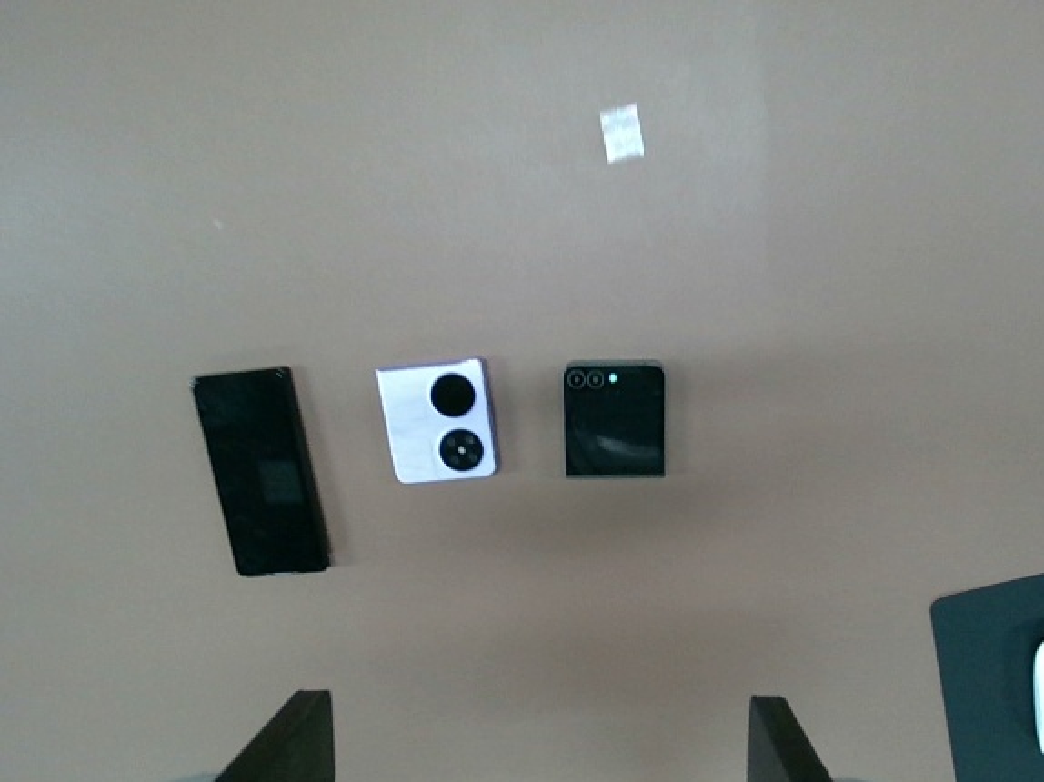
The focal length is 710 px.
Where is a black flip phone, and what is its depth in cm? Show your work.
Position in the image: (248, 410)
Opposite edges: (239, 373), (285, 571)
Span in the image = sqrt((285 - 239)^2 + (571 - 373)^2) = 203 px
Real span ≈ 15.4 cm
Depth = focal length * real span / span in the image = 710 * 15.4 / 203 = 53.9 cm
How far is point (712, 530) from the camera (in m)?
0.529
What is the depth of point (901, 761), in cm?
57.9
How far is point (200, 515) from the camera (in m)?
0.538
